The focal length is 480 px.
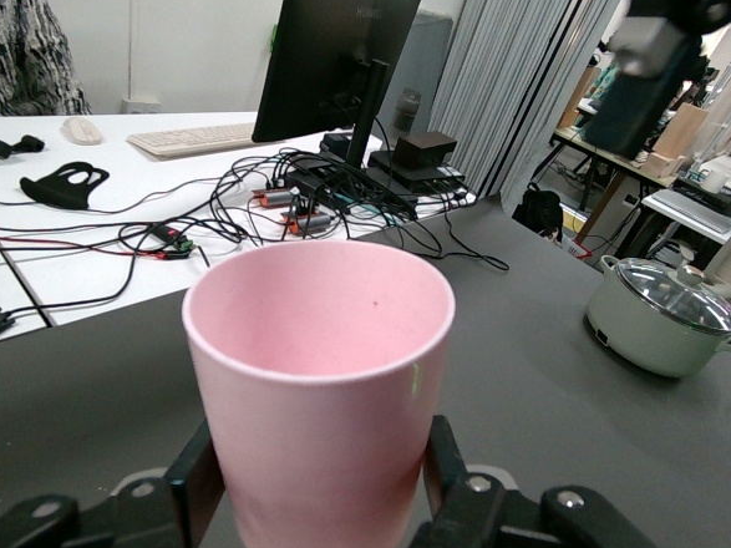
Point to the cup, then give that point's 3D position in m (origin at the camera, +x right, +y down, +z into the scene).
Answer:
[320, 396], at (-0.008, 0.023, 0.090)

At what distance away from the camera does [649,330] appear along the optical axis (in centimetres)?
90.3

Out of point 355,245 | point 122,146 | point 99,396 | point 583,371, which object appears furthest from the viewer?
point 122,146

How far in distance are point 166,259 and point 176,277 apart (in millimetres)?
50

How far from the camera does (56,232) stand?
2.597 ft

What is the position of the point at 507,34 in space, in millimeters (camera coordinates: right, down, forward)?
(671, -1134, 2286)

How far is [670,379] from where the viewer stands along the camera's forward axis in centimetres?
96.2

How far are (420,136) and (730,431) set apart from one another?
1.00 metres

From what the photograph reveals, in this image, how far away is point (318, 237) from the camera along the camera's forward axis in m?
1.01

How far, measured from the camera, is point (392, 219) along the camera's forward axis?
3.830 feet

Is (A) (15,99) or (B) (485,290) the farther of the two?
(A) (15,99)

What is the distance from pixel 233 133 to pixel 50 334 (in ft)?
2.70

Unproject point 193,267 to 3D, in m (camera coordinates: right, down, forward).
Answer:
(-0.294, -0.012, 0.820)

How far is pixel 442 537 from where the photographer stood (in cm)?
8.8

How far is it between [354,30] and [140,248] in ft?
2.03

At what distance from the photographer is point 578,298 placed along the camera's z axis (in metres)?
1.13

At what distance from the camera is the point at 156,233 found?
33.94 inches

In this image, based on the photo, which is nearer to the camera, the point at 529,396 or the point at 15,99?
the point at 529,396
